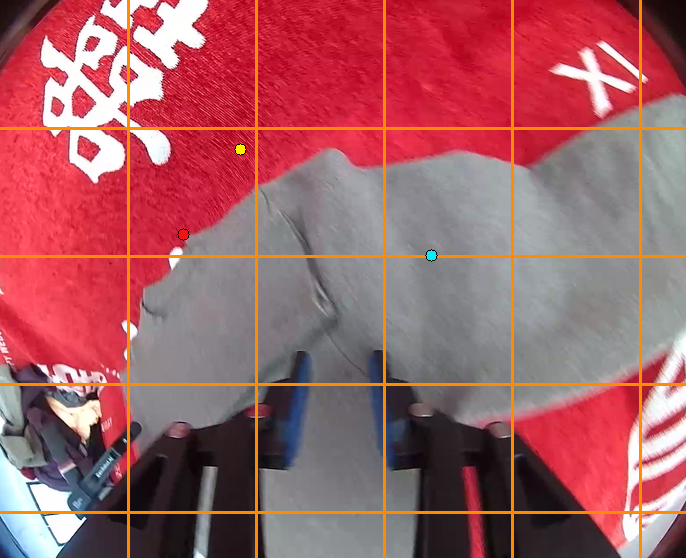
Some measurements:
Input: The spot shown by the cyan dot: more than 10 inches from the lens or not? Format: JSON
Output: {"result": false}
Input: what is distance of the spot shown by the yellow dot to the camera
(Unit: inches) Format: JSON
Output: {"result_in": 8.2}
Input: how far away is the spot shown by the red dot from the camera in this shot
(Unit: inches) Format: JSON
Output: {"result_in": 10.1}
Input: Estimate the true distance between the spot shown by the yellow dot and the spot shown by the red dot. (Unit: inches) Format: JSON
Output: {"result_in": 4.6}
